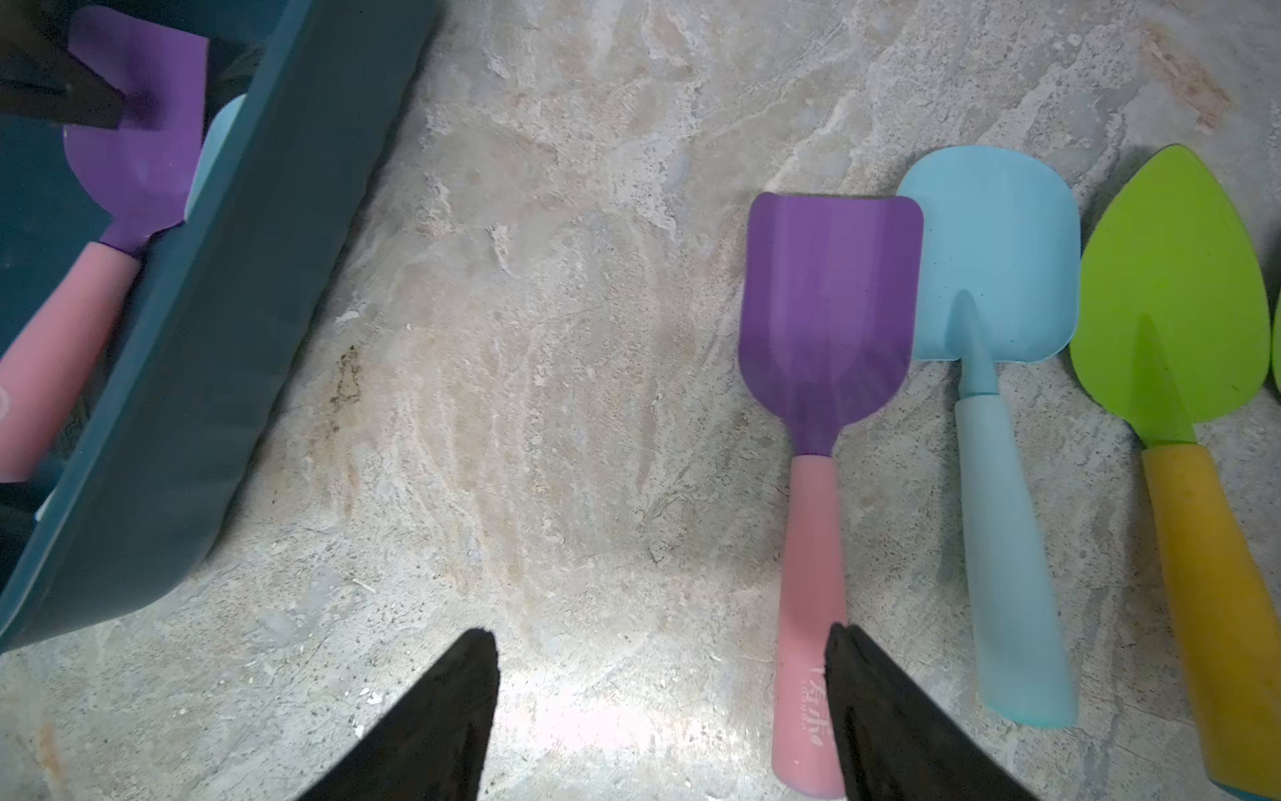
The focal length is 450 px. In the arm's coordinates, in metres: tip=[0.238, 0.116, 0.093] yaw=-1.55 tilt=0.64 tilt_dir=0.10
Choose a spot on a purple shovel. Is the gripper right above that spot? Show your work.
Purple shovel: pixel (834, 251)
Where the gripper would land: (664, 573)
Offset right in the image ≈ 0.073 m
Offset up in the image ≈ 0.124 m
Image right, in the arm's axes = (cos(yaw), sin(yaw)) = (cos(-1.55), sin(-1.55)) = (0.021, -1.000)
Image up, in the arm's axes = (-sin(yaw), cos(yaw)) = (1.000, 0.021)
Move = offset right · image right + offset up · image up = 0.073 · (0.021, -1.000) + 0.124 · (1.000, 0.021) = (0.126, -0.070) m
Target = tip + move = (0.238, 0.116) + (0.126, -0.070) = (0.364, 0.046) m
Distance to move = √(0.126² + (-0.070)²) = 0.144 m
Lined up (within 0.02 m)? 0.144 ≥ 0.02, so no
